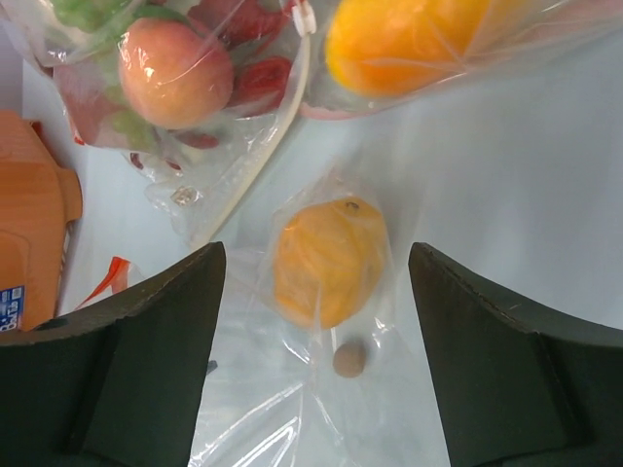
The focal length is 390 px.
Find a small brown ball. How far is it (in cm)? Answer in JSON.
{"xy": [348, 359], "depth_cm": 27.3}
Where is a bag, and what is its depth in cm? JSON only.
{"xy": [292, 428], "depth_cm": 31.3}
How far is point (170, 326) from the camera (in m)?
0.10
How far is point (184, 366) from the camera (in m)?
0.11
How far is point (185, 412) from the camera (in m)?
0.11
